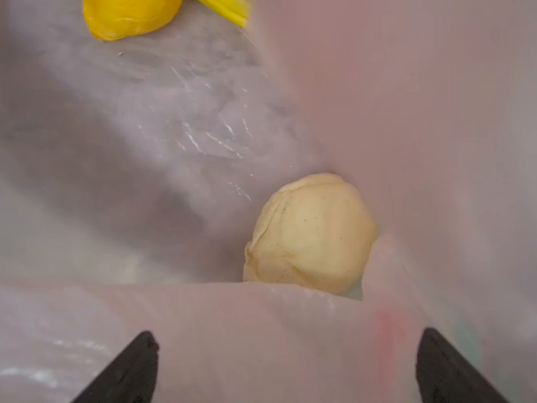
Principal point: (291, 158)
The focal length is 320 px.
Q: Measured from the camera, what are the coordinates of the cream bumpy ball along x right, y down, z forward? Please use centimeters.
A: 1.2, 4.2, 17.4
